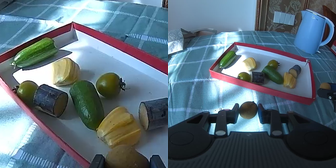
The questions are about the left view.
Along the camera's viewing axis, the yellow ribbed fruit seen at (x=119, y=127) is 10.5in out.
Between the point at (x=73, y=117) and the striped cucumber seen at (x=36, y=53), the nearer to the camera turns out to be the point at (x=73, y=117).
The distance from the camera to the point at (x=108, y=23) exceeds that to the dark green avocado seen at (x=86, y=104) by 9.4in.
